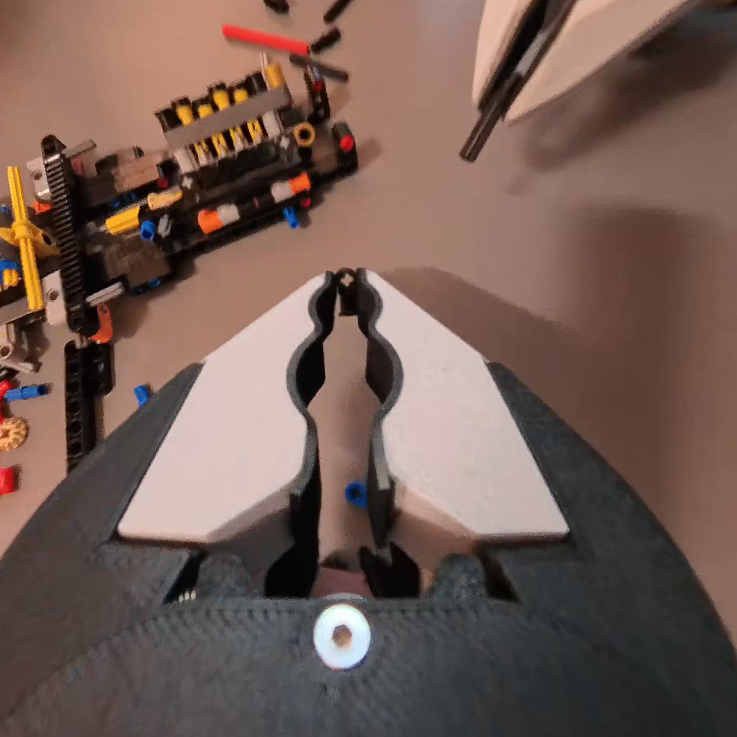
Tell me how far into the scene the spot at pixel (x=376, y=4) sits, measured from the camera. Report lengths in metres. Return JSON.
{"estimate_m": 0.212}
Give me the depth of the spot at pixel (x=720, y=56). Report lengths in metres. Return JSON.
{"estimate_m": 0.198}
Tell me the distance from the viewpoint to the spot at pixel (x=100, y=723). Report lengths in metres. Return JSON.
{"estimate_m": 0.046}
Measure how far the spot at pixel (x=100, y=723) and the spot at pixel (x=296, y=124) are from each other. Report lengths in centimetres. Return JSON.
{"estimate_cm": 19.4}
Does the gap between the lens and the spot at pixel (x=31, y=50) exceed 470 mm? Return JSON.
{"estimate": false}
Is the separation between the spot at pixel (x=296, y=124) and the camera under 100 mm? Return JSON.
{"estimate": false}
